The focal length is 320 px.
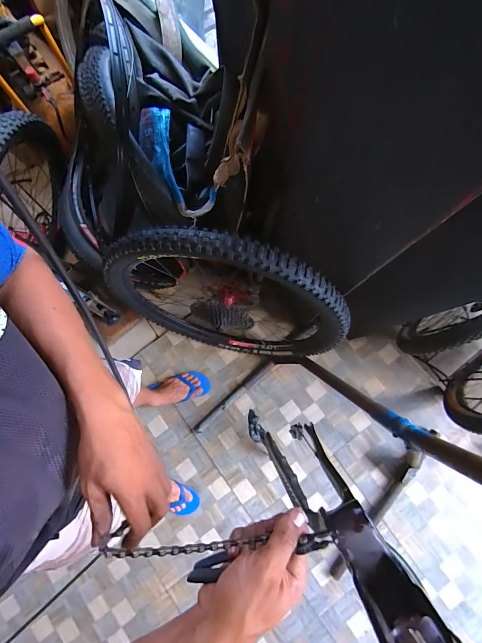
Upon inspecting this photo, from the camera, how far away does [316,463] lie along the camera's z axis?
1263 mm

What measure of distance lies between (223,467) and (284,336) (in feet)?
1.880

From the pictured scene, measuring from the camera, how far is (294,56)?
44.2cm

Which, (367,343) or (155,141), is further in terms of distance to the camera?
(367,343)

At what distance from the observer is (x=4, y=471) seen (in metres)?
0.250

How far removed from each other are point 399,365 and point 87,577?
1.447 meters

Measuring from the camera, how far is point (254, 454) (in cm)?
125.7

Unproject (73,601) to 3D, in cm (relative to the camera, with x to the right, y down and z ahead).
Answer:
(-59.7, 99.7, 114.6)

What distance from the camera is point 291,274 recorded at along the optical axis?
0.666m

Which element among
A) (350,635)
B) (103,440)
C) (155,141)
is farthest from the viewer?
(350,635)

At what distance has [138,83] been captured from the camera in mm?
719

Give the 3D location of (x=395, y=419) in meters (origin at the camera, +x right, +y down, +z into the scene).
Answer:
(0.365, 0.231, 0.755)

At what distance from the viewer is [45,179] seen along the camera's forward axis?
1347 mm

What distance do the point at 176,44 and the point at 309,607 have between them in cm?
185.2

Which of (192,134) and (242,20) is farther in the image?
(192,134)

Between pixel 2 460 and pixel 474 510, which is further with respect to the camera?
pixel 474 510

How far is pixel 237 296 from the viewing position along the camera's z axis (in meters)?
0.978

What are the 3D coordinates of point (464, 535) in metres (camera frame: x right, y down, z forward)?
(0.853, 0.814, 1.230)

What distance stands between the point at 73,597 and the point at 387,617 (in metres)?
1.177

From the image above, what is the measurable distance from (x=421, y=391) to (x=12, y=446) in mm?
1394

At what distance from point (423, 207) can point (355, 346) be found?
0.852 m

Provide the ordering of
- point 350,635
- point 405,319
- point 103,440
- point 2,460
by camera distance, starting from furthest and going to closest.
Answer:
point 350,635, point 405,319, point 103,440, point 2,460

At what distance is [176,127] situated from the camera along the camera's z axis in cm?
74.2
